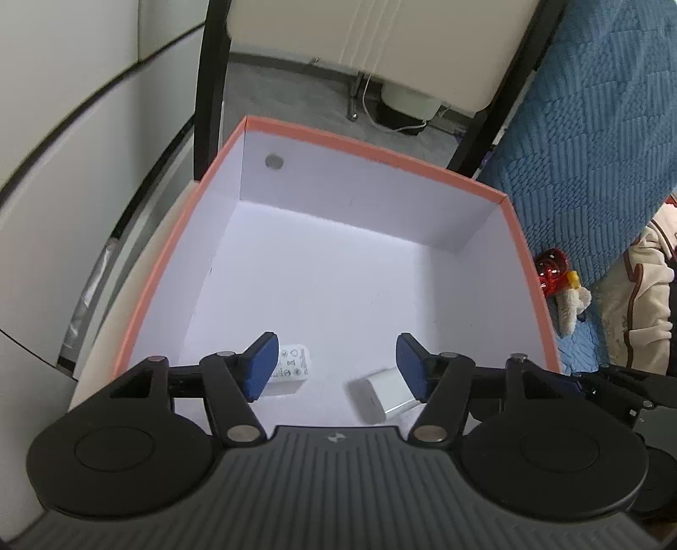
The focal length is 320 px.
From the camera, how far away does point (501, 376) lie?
8.8 cm

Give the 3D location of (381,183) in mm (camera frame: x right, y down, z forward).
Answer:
(48, -89, 337)

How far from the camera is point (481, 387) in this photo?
0.089 meters

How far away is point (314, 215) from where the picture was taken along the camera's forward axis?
15.04 inches

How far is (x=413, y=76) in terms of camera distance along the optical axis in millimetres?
287

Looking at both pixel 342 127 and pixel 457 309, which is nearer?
pixel 457 309

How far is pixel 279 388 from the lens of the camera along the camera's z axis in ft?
0.755

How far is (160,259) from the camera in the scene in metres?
0.173

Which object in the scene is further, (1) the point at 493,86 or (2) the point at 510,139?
(2) the point at 510,139

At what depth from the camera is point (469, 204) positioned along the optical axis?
0.344 m

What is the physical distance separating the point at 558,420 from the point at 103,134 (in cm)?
46.0

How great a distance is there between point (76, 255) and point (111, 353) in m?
0.170

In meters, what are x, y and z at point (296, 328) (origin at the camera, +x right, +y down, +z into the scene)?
(-0.039, 0.061, 0.298)

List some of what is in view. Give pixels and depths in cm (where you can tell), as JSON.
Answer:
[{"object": "white jacket", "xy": [639, 305]}, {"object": "black-framed chair", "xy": [212, 85], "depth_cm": 30.3}, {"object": "red figurine", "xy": [550, 271], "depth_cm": 39.0}]

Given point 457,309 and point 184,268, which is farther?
point 457,309

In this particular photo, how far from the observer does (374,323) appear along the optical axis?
0.324 m

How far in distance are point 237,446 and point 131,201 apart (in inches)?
21.21

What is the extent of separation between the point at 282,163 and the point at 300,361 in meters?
0.210
